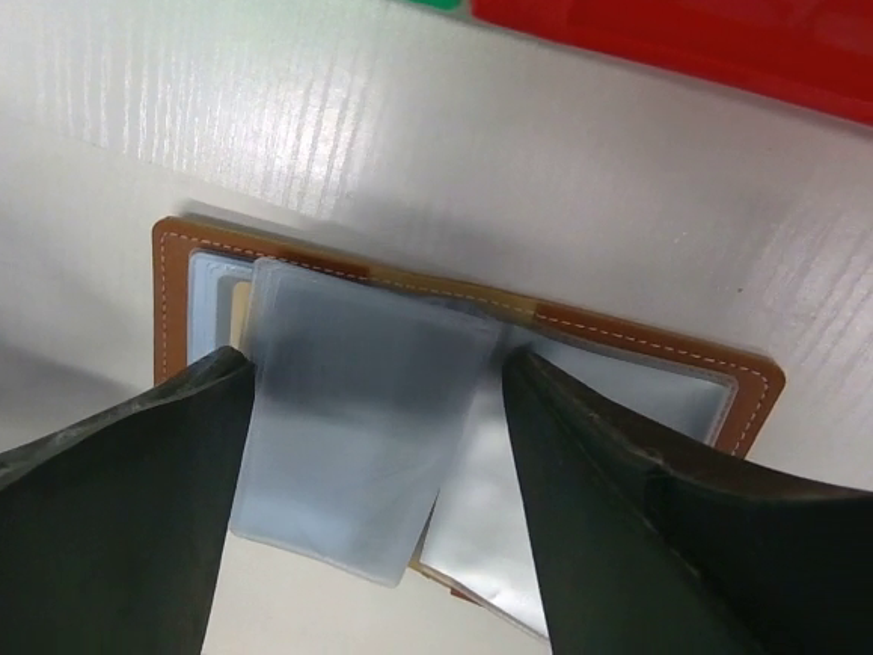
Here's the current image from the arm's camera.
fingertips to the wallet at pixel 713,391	8.2 cm
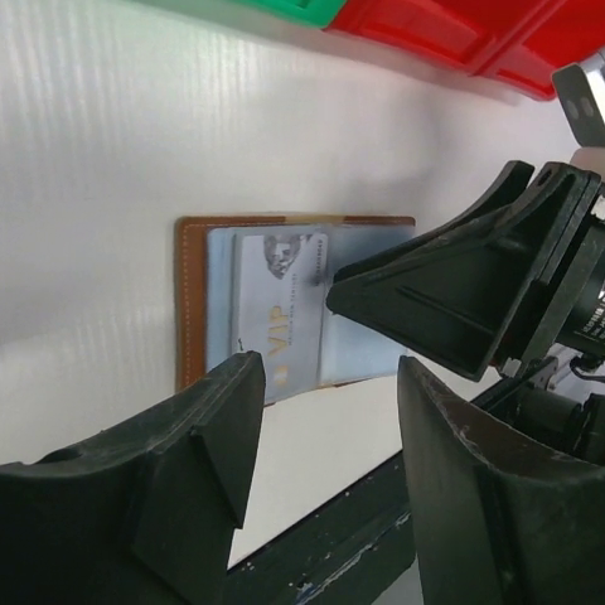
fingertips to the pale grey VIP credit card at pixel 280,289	10.5 cm
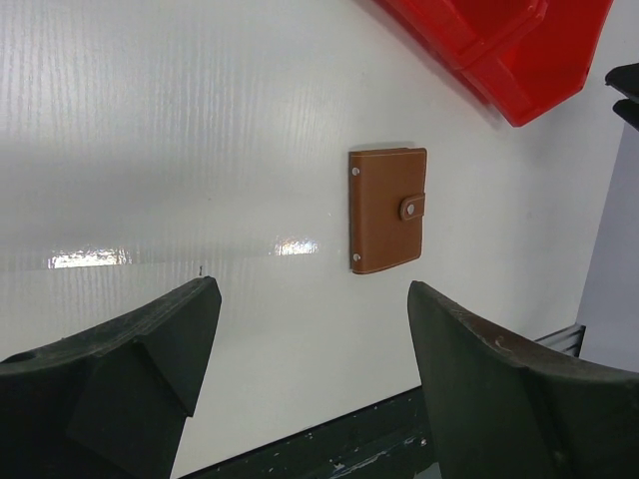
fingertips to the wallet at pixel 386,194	19.9 cm
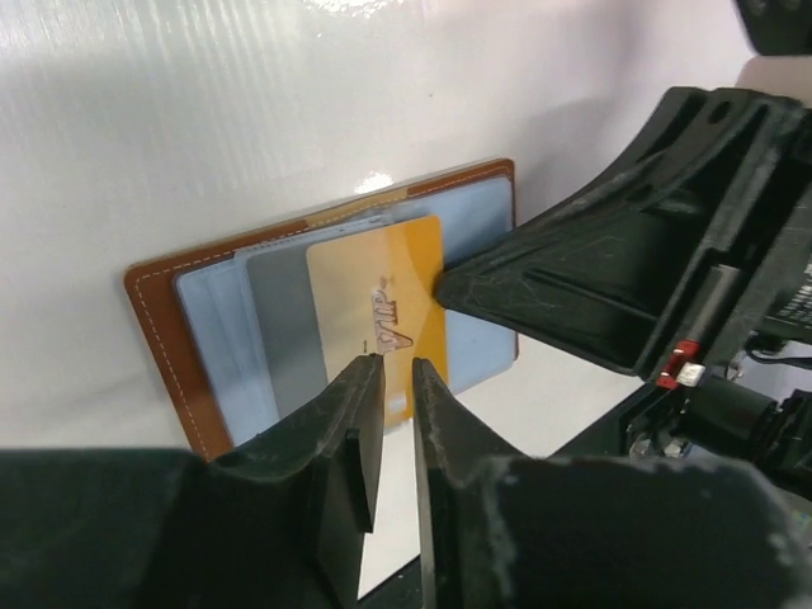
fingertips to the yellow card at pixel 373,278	4.5 cm
